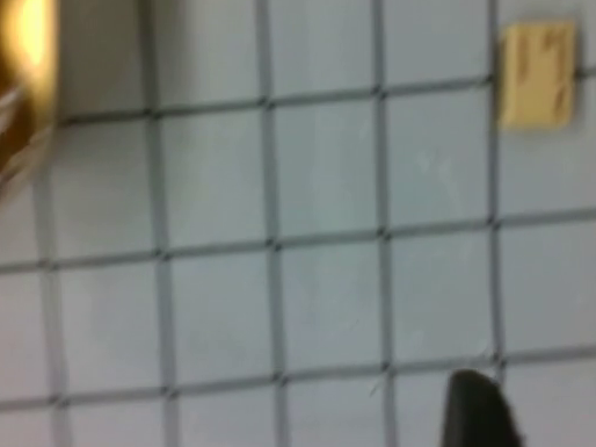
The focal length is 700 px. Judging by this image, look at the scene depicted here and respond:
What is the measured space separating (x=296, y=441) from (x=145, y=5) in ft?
0.583

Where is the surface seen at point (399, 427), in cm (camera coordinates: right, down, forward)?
(4.1, 8.2, 28.2)

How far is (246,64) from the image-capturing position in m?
0.264

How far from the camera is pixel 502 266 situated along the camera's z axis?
277 millimetres

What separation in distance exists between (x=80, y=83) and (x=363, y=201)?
0.376ft

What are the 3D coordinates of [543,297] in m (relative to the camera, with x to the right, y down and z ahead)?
(0.097, 0.029, 0.278)

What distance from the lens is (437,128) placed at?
270 millimetres

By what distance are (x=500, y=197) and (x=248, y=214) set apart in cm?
9.8

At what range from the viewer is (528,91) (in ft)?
0.869

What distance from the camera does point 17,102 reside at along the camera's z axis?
0.806 feet

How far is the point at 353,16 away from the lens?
10.40 inches

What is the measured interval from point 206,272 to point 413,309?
82mm

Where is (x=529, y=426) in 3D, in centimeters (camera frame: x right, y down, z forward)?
(9.3, 8.2, 28.3)

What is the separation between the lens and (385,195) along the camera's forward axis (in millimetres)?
272

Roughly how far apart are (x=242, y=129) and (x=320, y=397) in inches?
4.34

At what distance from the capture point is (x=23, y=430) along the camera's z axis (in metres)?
0.279

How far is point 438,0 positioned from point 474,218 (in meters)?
0.083

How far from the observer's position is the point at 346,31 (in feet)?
0.868
